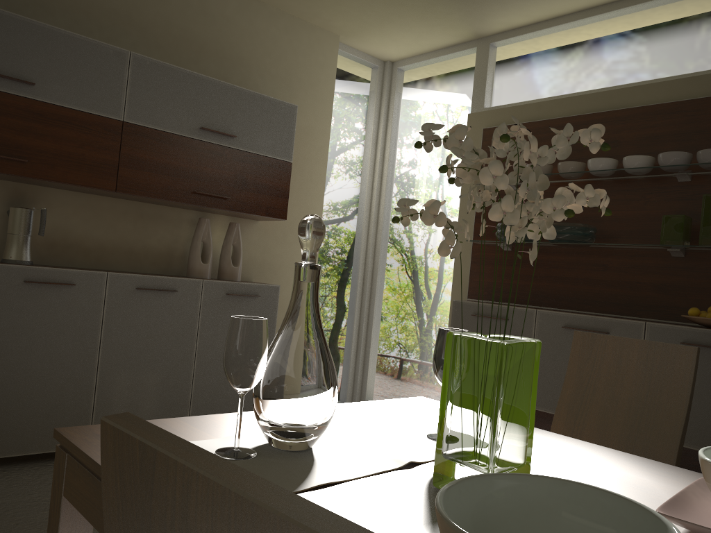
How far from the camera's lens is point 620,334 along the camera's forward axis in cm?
317

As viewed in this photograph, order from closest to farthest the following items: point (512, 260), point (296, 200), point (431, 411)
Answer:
point (431, 411), point (512, 260), point (296, 200)

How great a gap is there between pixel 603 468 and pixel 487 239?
3.14m

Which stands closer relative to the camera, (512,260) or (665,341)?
(665,341)

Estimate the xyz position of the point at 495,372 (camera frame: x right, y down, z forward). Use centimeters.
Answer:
(21, 16, 92)

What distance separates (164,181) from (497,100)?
2428 millimetres

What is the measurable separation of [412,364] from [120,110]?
2.81m

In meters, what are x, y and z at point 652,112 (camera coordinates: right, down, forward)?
(1.68, -0.87, 3.49)

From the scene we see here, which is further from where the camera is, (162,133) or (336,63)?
(336,63)

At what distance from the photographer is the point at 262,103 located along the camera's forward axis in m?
3.99

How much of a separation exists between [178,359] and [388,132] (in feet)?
8.82

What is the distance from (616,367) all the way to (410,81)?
12.6ft

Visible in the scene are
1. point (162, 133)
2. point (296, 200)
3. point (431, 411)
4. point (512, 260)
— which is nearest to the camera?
point (431, 411)

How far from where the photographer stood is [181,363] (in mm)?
3698

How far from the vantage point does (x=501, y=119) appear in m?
4.29

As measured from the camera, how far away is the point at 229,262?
402 centimetres

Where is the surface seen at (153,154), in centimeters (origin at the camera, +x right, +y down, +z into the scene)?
(-116, -64, 351)

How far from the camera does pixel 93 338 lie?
3.34 m

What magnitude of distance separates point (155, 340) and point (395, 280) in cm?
214

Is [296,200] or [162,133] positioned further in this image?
[296,200]

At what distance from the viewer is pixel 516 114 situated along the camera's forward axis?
4.20 meters

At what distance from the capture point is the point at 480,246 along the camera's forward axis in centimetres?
429

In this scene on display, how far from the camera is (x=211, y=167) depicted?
3.77m
